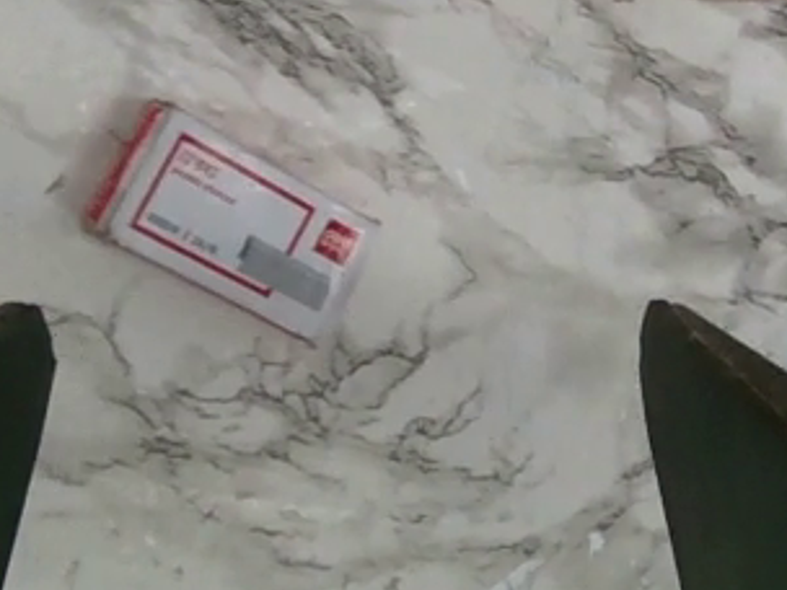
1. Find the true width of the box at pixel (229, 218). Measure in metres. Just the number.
0.035
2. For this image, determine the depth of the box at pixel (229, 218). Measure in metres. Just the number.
0.286
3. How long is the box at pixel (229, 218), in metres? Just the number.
0.070
